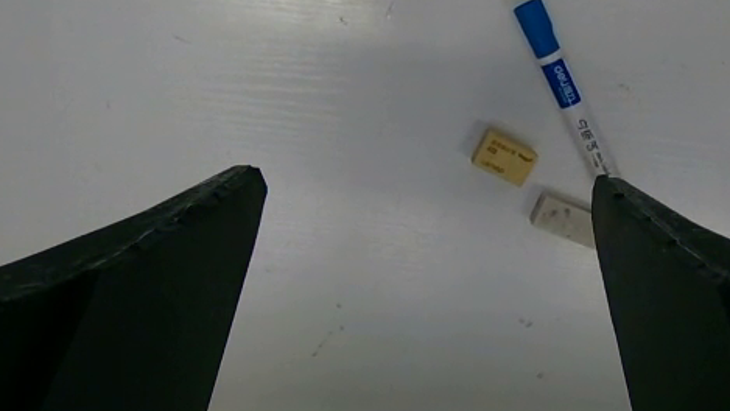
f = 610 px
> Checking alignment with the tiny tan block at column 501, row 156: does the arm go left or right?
Right
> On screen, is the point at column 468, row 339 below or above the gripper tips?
Below
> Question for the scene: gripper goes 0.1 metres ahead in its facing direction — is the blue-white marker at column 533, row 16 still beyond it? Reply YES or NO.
YES
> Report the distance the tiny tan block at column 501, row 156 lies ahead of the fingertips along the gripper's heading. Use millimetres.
Around 124 millimetres
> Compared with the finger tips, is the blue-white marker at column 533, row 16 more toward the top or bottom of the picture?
Top
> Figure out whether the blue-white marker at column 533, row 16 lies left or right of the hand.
Right
